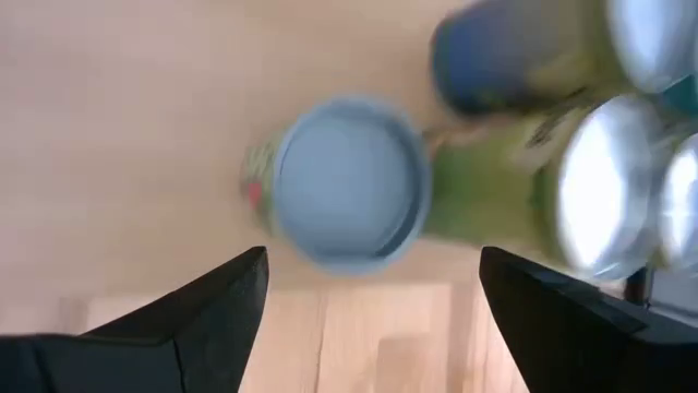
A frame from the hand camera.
- left-right and up-down from the gripper's centerline to the can at pixel (335, 178): Left 14 mm and up 18 mm.
- the can at pixel (335, 178) axial distance ahead of gripper: 27 mm.
